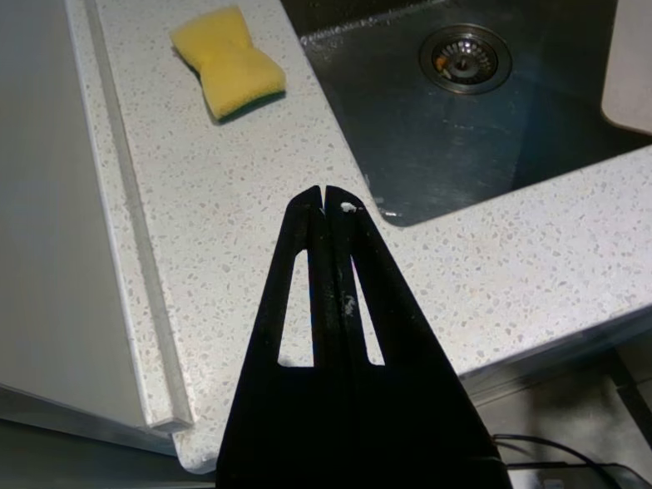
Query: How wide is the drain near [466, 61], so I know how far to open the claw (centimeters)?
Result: The width of the drain near [466, 61] is 11.5 centimeters.
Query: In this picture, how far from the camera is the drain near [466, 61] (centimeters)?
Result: The range from the camera to the drain near [466, 61] is 69.9 centimeters.
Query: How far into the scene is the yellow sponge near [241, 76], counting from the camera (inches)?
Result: The distance between the lens and the yellow sponge near [241, 76] is 15.8 inches.
